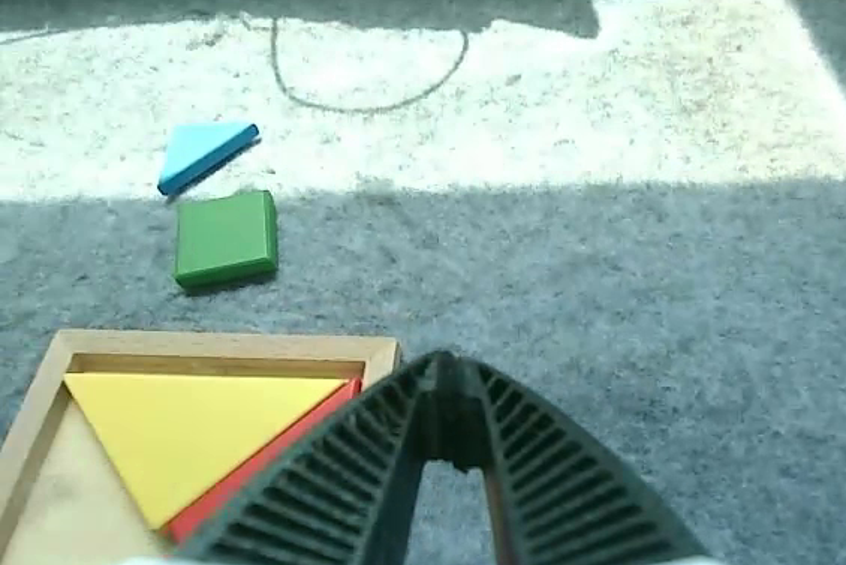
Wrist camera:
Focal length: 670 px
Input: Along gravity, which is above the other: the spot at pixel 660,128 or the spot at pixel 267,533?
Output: The spot at pixel 267,533.
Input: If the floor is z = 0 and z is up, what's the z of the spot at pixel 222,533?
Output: 124 millimetres.
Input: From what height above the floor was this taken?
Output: 208 millimetres.
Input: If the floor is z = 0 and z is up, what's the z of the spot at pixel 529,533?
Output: 118 millimetres.
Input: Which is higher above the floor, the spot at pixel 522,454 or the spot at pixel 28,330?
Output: The spot at pixel 522,454.
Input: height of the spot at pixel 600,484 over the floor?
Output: 113 millimetres.
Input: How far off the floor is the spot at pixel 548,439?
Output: 108 millimetres.
